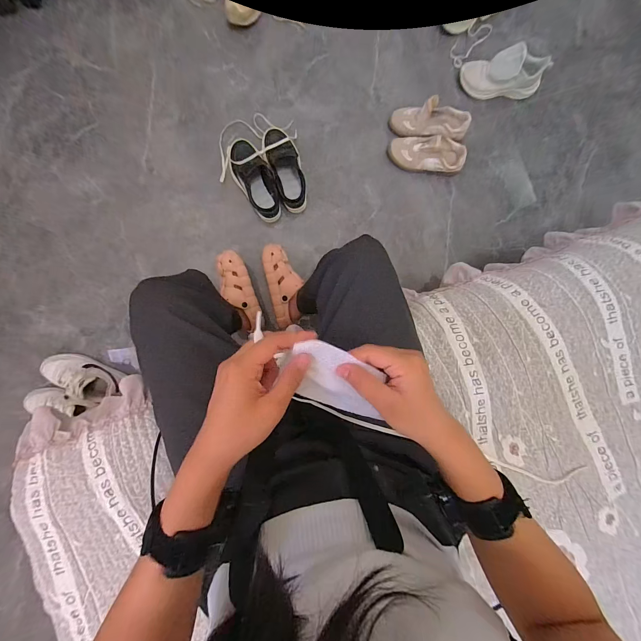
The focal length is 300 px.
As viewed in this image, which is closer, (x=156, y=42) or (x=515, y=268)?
(x=515, y=268)

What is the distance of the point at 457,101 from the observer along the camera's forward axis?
96.8cm

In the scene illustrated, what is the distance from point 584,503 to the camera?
0.52 m

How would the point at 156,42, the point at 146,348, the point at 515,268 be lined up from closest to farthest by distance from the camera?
1. the point at 146,348
2. the point at 515,268
3. the point at 156,42

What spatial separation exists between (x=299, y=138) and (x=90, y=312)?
828 millimetres

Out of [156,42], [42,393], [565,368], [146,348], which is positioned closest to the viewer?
[146,348]

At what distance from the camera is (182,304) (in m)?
0.48

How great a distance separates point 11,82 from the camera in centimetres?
91.8

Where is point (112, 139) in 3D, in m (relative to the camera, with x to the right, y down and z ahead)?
(-0.638, -0.555, 0.916)

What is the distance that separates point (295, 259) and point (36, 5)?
1.09 metres

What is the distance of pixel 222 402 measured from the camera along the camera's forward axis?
0.785 feet

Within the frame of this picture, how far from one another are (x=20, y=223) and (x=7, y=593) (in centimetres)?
107.6

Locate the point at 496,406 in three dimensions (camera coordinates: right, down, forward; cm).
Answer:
(29.5, 14.5, 50.2)

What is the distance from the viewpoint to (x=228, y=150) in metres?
0.91

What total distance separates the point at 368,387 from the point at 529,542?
186mm

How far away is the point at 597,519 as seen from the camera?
516mm

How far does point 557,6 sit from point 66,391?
74.28 inches

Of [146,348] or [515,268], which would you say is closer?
[146,348]

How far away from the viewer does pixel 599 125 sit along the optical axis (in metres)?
0.92

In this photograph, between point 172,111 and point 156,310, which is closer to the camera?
point 156,310

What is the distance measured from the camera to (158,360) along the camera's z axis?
1.465 ft

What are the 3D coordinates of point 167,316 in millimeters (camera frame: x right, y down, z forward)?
(-230, -6, 450)

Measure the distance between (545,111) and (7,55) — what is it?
167.9 centimetres
